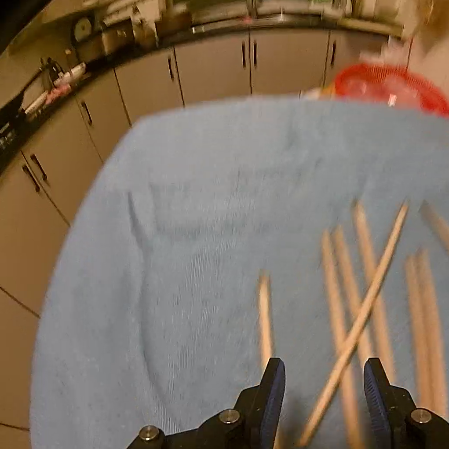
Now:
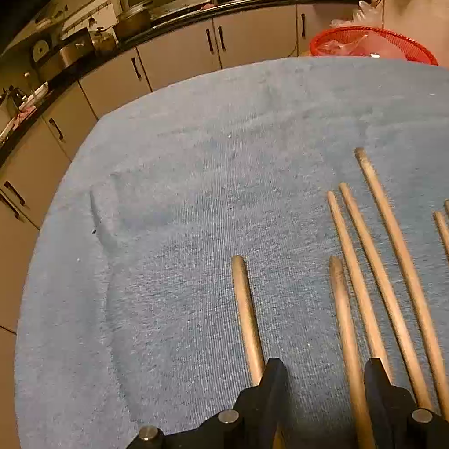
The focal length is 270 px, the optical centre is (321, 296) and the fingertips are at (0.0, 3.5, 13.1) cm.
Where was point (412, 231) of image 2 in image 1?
[386, 272]
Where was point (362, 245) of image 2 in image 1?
[345, 279]
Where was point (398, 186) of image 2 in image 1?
[383, 233]
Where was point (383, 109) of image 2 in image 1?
[385, 160]
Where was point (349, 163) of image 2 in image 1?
[347, 210]
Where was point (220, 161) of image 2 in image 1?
[245, 190]
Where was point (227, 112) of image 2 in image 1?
[254, 145]
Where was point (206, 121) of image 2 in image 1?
[234, 150]
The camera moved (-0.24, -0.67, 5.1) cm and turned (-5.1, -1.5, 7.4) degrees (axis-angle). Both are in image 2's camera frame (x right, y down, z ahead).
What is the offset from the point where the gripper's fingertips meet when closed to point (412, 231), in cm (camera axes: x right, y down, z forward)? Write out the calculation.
Same point in image 1: (386, 272)
Lens distortion: too large to triangulate
Depth ≈ 16.4 cm
Right of the camera ≈ 5.8 cm
Down from the camera ≈ -4.2 cm
From the fingertips = (right, down, depth) − fingertips = (5.8, -4.2, 16.4) − (0.0, 3.5, 13.1) = (5.8, -7.7, 3.3) cm
Between the fingers? no
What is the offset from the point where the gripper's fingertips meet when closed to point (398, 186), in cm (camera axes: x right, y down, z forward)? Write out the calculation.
Same point in image 1: (383, 233)
Lens distortion: too large to triangulate
Depth ≈ 17.9 cm
Right of the camera ≈ 5.6 cm
Down from the camera ≈ -8.0 cm
From the fingertips = (right, down, depth) − fingertips = (5.6, -8.0, 17.9) − (0.0, 3.5, 13.1) = (5.6, -11.5, 4.8) cm
Between the fingers? no
